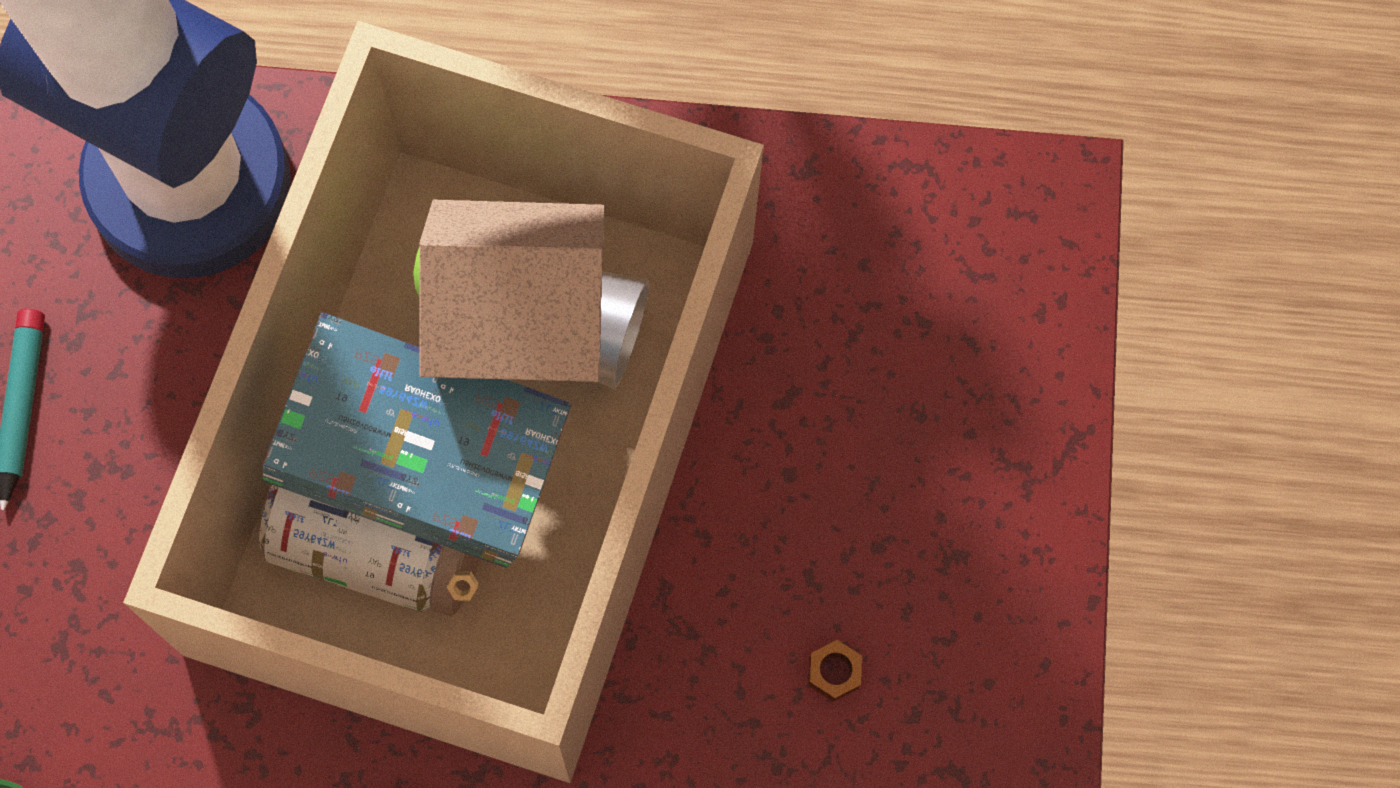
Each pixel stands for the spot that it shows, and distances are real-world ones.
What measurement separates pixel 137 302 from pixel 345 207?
0.174 metres

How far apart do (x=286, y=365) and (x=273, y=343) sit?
0.048 metres

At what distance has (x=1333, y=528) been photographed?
244.4cm

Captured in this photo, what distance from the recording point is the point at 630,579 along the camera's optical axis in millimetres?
1412

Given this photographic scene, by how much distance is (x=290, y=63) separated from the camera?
257.6 cm

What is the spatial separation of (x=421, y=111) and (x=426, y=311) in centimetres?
22.3

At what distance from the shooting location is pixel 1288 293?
2.519m

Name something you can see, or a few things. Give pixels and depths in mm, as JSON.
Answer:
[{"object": "box", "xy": [414, 443], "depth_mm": 1341}, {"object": "marker", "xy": [19, 399], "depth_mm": 1490}]

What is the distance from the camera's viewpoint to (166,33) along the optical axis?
130.4cm

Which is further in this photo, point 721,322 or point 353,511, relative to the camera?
point 721,322

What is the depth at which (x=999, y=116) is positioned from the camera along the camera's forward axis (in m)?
2.573

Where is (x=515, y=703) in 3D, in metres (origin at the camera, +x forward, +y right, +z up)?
(1.454, -0.117, -0.196)

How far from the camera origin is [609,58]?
2585 mm

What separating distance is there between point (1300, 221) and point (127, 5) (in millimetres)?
1629

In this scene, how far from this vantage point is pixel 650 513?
1.406 metres

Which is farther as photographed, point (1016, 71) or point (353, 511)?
point (1016, 71)

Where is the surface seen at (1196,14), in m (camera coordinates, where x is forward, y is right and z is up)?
(2.613, 0.564, 0.431)

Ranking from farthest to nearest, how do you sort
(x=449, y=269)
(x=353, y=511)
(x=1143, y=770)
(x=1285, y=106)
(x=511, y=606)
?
(x=1285, y=106), (x=1143, y=770), (x=511, y=606), (x=353, y=511), (x=449, y=269)
